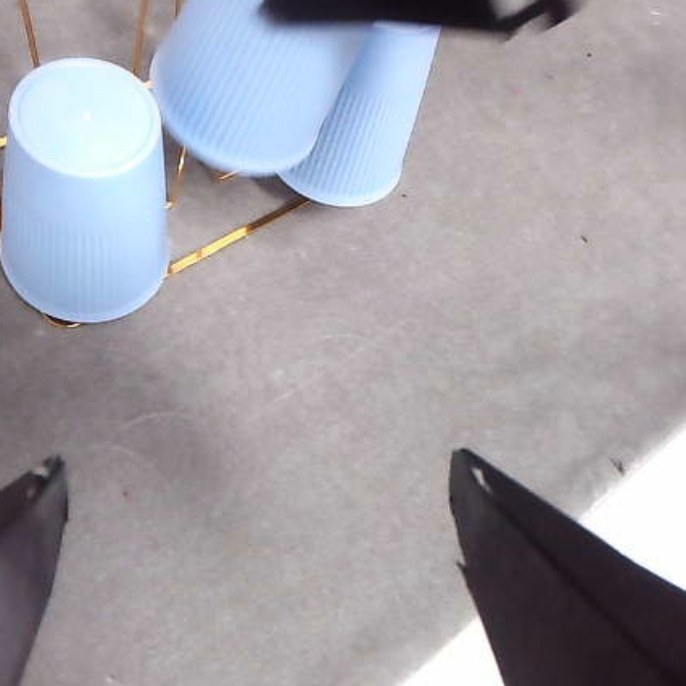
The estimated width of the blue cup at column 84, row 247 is 7 centimeters.
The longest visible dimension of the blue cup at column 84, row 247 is 12 centimeters.
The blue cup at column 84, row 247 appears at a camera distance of 31 centimeters.
